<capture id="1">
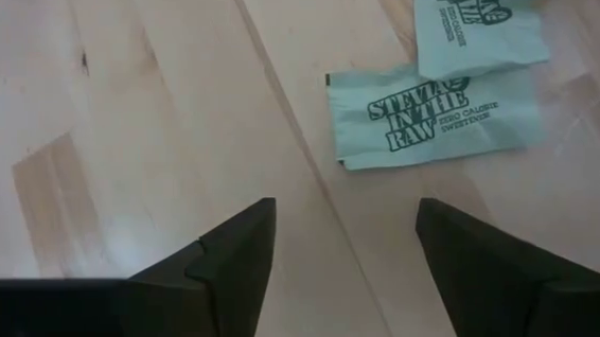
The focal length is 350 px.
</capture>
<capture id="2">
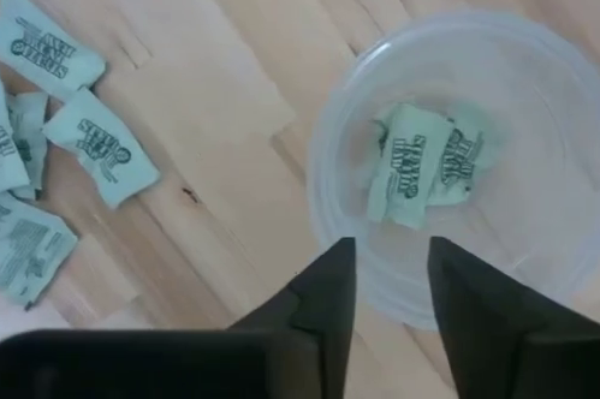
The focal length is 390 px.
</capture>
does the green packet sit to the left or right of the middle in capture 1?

Right

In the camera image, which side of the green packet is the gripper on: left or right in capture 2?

Right

